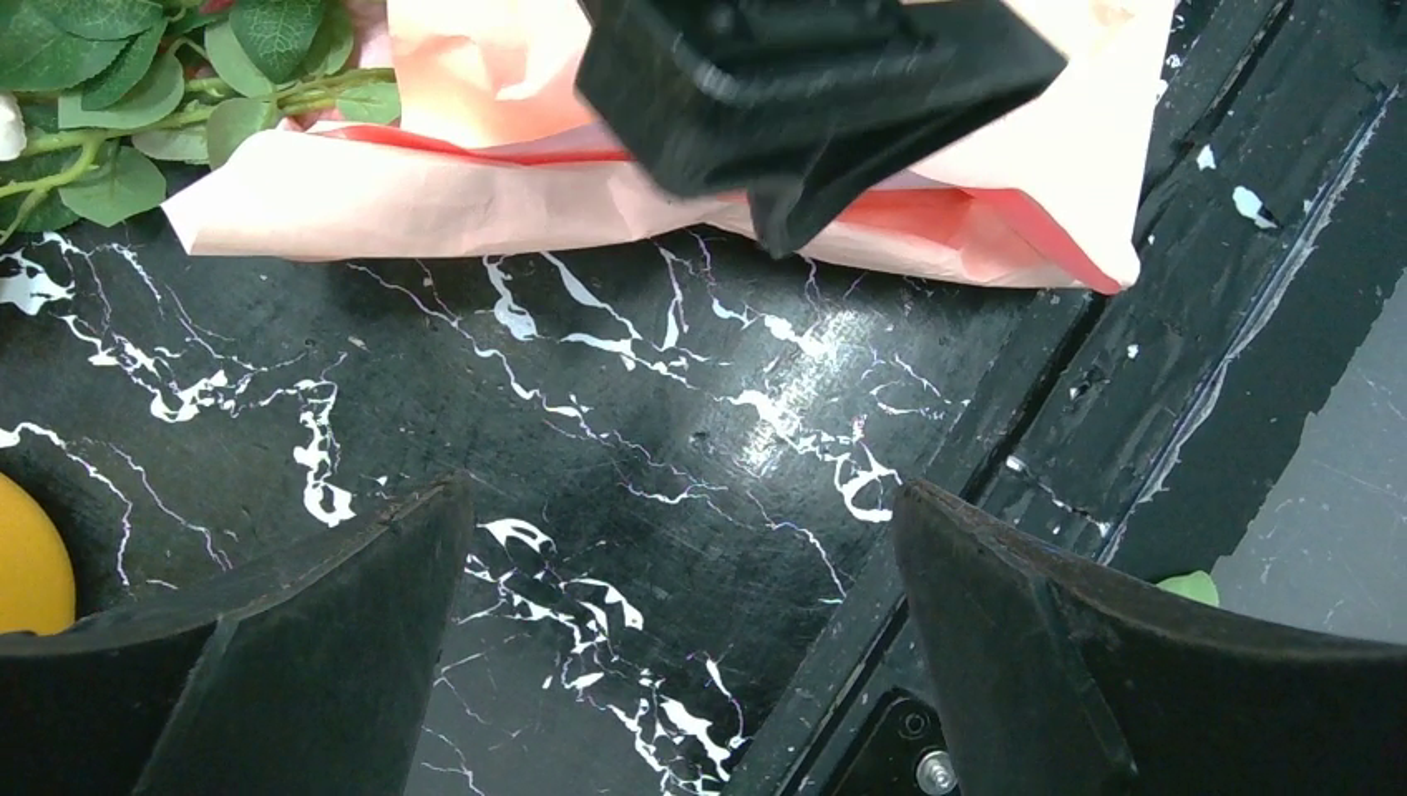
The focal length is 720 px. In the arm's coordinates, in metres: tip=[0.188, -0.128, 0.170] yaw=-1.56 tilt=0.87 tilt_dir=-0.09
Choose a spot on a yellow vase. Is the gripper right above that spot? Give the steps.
Yellow vase: pixel (37, 571)
Going straight down, the gripper lands at: (638, 443)
Error right in the picture: about -0.217 m
Error up in the picture: about -0.045 m
Picture right, in the arm's axes = (cos(yaw), sin(yaw)) = (cos(-1.56), sin(-1.56)) = (0.011, -1.000)
Picture up, in the arm's axes = (-sin(yaw), cos(yaw)) = (1.000, 0.011)
Move = error right * picture right + error up * picture up = -0.217 * (0.011, -1.000) + (-0.045) * (1.000, 0.011) = (-0.047, 0.217) m
Target = tip + move = (0.188, -0.128) + (-0.047, 0.217) = (0.141, 0.089) m
Distance to move = sqrt((-0.047)^2 + 0.217^2) = 0.222 m
Lined up (within 0.02 m)? 0.222 >= 0.02, so no
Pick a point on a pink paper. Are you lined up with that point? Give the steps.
Pink paper: pixel (500, 174)
Going straight down, the gripper lands at: (638, 443)
Error right in the picture: about -0.044 m
Error up in the picture: about 0.080 m
Picture right, in the arm's axes = (cos(yaw), sin(yaw)) = (cos(-1.56), sin(-1.56)) = (0.011, -1.000)
Picture up, in the arm's axes = (-sin(yaw), cos(yaw)) = (1.000, 0.011)
Move = error right * picture right + error up * picture up = -0.044 * (0.011, -1.000) + 0.080 * (1.000, 0.011) = (0.080, 0.045) m
Target = tip + move = (0.188, -0.128) + (0.080, 0.045) = (0.268, -0.083) m
Distance to move = sqrt(0.080^2 + 0.045^2) = 0.092 m
Lined up (within 0.02 m)? 0.092 >= 0.02, so no
